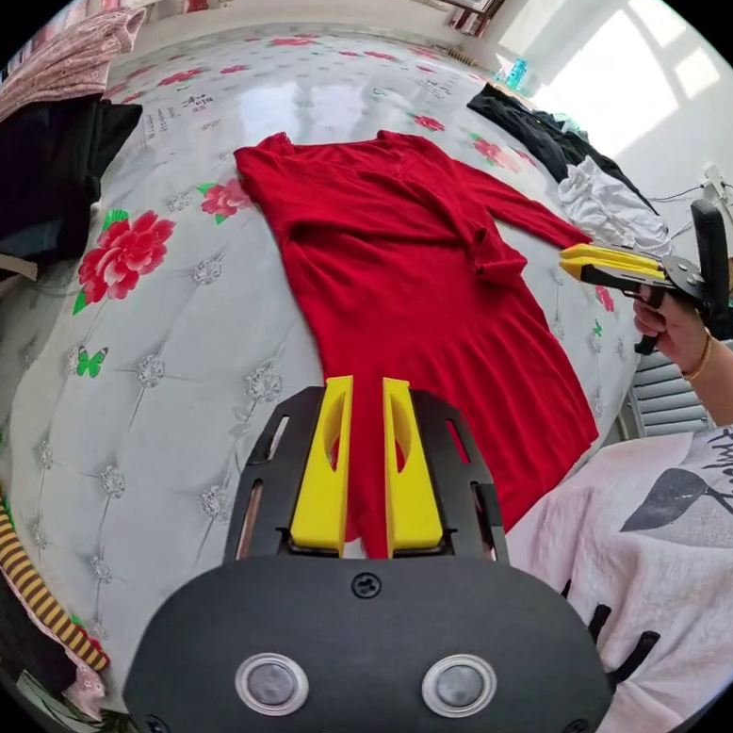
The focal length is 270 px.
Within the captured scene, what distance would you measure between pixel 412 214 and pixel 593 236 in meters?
0.717

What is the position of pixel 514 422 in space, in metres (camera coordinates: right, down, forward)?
(0.212, 0.078, 0.338)

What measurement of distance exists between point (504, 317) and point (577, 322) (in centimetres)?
24.0

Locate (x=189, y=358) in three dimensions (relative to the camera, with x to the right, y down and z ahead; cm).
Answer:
(-21.2, -1.2, 27.8)

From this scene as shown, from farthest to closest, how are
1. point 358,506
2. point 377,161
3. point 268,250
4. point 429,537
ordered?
point 377,161 > point 268,250 > point 358,506 > point 429,537

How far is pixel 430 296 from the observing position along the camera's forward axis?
36.1cm

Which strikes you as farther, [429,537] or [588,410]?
[588,410]

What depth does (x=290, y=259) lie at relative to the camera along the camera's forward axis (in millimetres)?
324

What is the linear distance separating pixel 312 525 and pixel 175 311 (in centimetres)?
34.2

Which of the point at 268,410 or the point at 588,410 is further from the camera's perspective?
the point at 588,410

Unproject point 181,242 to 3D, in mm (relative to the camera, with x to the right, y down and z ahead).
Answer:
(-272, -184, 311)

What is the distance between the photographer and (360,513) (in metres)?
0.274

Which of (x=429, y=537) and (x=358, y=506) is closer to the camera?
(x=429, y=537)

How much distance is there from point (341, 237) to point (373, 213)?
8.1 centimetres

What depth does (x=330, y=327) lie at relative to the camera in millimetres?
317

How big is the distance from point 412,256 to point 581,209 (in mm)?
794

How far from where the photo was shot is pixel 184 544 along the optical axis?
22.2 centimetres

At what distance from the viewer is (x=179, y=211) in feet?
1.058

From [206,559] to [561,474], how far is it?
51.4 centimetres

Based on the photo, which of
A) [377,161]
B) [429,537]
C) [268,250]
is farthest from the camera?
[377,161]

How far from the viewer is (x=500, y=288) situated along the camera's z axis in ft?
1.304

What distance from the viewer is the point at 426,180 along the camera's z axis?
442 mm

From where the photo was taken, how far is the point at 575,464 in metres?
0.352
